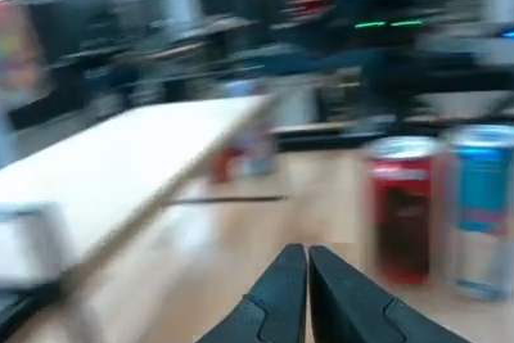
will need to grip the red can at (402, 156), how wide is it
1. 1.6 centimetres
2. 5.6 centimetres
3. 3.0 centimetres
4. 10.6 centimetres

2

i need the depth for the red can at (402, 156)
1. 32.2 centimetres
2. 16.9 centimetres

1

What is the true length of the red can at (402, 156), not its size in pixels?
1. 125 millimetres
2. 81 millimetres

1

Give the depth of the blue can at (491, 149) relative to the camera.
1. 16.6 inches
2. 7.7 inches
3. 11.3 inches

3

